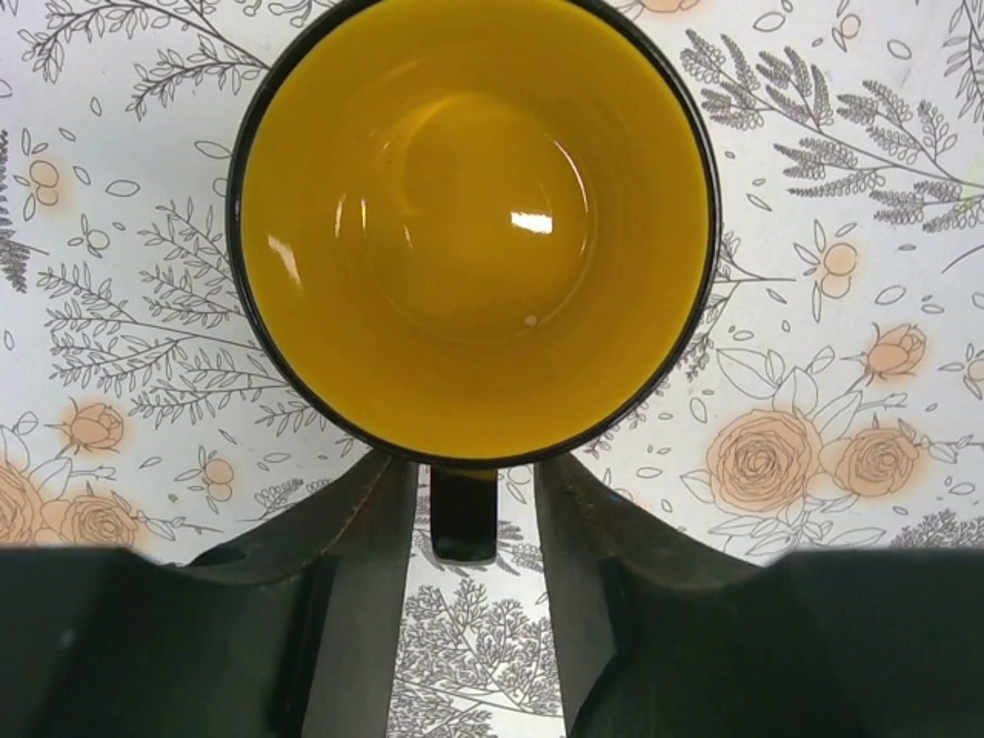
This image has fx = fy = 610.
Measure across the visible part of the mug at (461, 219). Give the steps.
Real span ≈ 8.7 cm
Endpoints: (286, 51), (645, 396)
Span in pixels = √((645 − 286)² + (396 − 51)²) = 498 px
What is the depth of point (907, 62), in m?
0.176
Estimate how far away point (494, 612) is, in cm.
22.7
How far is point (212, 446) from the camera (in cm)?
21.0
